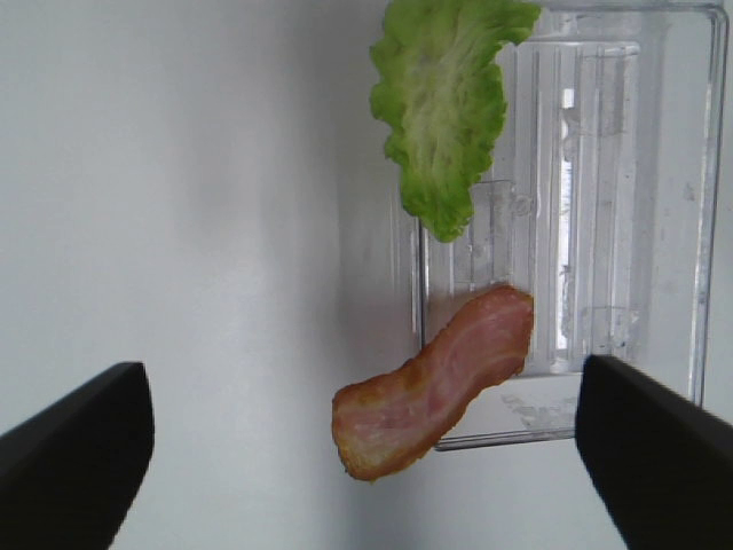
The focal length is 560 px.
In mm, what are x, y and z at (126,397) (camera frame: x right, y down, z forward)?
(-45, 28, 107)

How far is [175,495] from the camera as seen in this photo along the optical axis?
0.287 m

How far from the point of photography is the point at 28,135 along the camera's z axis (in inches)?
9.86

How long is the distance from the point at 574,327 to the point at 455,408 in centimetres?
8.9

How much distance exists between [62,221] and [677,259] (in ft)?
1.012

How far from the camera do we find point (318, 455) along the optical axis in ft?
0.968

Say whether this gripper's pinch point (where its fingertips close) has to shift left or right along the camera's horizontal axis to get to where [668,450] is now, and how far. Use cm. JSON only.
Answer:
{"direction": "right", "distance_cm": 4.8}

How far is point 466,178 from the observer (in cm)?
26.6

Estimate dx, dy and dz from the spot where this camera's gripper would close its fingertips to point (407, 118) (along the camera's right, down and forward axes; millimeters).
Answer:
(16, -79, 84)

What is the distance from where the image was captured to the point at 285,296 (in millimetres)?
278

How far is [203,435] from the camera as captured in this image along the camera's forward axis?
0.932ft

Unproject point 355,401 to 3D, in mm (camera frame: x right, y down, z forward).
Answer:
(-3, 59, 219)

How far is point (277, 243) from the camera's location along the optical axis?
0.274 metres

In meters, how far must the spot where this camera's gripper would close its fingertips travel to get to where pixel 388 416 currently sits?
0.112

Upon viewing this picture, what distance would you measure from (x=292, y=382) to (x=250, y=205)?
0.300ft

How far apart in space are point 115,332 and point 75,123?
0.319 feet

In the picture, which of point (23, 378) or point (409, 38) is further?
point (23, 378)

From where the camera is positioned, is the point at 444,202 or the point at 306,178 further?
the point at 306,178

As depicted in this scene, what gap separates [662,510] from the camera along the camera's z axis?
92 millimetres

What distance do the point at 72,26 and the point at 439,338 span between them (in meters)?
0.208

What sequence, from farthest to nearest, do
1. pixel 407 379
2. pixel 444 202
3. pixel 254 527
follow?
pixel 254 527
pixel 444 202
pixel 407 379

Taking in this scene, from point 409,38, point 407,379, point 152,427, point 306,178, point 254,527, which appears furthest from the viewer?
point 254,527

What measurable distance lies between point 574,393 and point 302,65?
0.730 ft

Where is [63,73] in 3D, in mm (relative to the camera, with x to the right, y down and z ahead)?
(-131, -77, 249)

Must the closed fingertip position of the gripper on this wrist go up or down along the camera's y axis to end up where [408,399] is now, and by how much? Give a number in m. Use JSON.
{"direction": "down", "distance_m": 0.029}

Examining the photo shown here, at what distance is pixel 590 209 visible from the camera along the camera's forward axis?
0.293 meters

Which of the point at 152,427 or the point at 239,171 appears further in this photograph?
the point at 239,171
